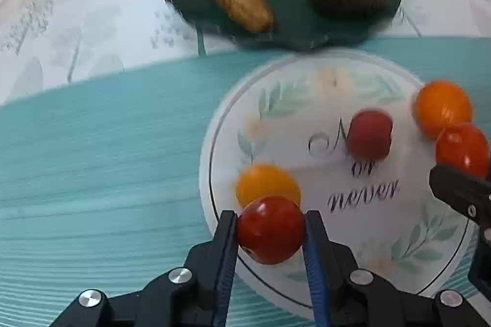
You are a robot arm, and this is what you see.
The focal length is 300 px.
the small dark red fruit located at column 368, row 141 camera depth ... 17.4 cm
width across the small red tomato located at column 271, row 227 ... 2.7 cm
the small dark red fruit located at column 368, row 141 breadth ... 2.7 cm
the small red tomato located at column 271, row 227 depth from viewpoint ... 10.7 cm
